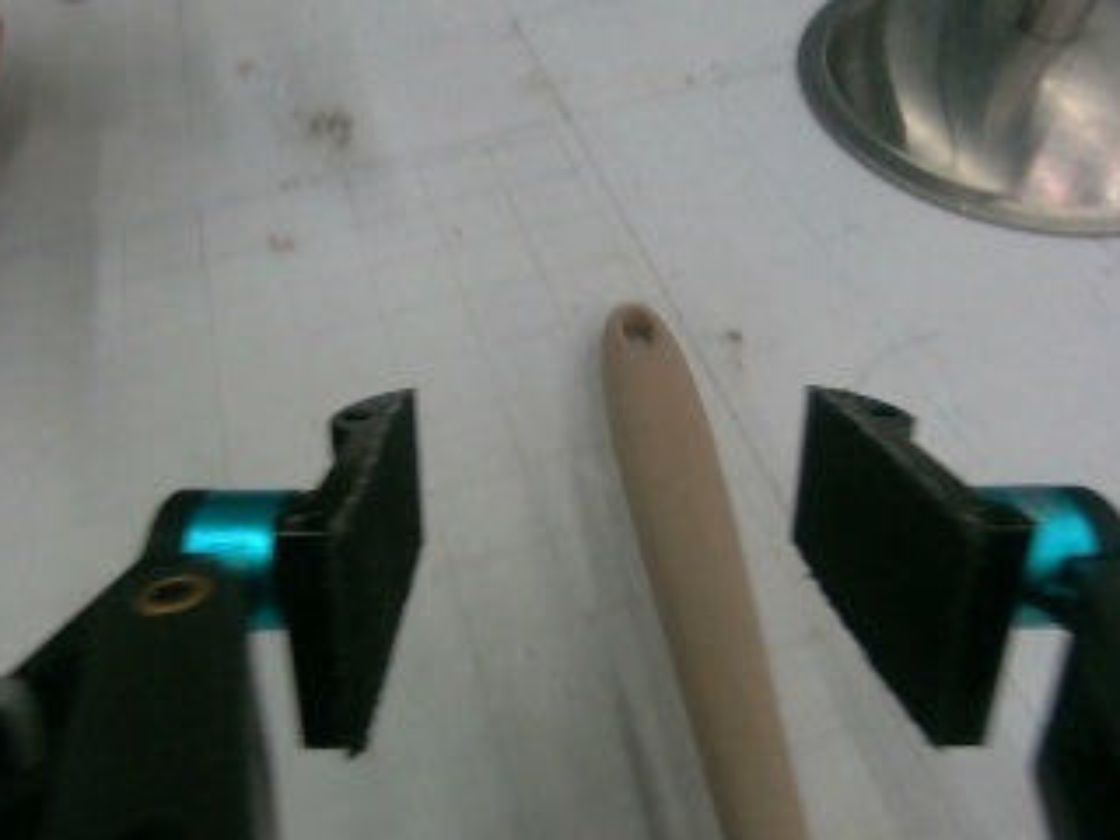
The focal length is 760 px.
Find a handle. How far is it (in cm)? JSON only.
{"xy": [677, 498], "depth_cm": 17.0}
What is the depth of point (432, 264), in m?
0.226
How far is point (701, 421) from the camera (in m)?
0.184
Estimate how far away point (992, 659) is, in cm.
7.2
